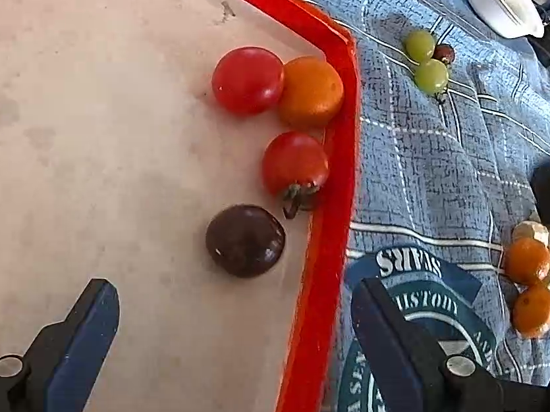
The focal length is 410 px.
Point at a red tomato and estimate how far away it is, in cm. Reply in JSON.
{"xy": [248, 77], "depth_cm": 16.6}
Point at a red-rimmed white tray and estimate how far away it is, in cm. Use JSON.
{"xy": [18, 130], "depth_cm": 13.9}
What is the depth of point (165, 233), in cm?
14.9
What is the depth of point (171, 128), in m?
0.169
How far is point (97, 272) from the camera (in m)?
0.133
